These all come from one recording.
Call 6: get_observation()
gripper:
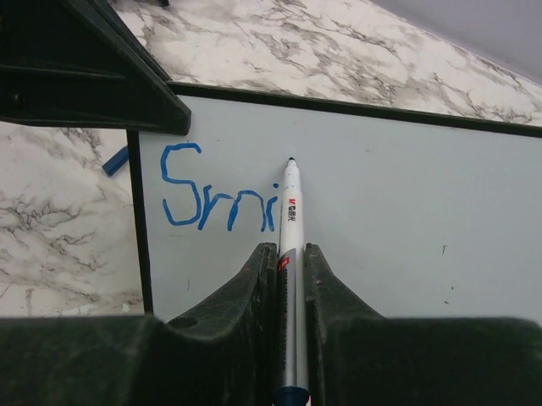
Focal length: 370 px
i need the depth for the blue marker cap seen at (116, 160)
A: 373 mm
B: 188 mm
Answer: A
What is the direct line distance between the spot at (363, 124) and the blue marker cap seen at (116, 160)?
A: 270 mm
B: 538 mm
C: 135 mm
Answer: A
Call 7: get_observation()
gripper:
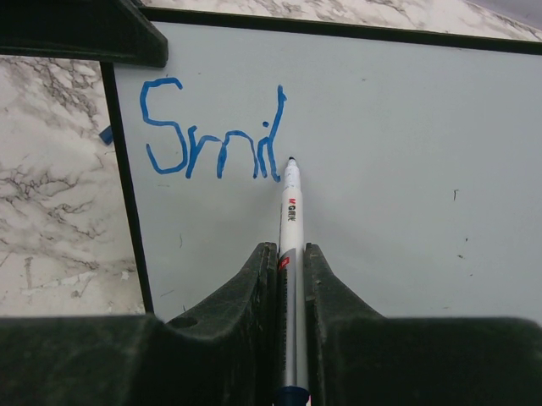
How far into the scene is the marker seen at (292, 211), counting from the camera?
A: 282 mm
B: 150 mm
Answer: B
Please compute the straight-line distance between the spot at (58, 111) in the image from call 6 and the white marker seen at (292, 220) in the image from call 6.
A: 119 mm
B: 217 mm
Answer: A
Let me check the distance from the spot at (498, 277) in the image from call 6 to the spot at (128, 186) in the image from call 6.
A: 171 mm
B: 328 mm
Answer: B
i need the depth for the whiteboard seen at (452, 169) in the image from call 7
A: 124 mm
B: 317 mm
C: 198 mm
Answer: C
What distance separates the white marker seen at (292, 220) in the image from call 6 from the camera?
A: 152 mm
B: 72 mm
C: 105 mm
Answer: A
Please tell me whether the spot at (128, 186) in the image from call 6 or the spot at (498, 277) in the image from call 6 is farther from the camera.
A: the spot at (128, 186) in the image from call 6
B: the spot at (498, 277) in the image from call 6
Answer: A
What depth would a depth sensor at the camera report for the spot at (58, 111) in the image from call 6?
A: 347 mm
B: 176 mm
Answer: B
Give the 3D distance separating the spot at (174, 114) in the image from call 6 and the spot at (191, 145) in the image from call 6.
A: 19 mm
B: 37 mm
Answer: A
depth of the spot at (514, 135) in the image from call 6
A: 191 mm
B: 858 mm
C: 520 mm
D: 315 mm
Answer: A
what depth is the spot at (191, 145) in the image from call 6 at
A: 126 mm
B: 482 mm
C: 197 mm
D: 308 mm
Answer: C
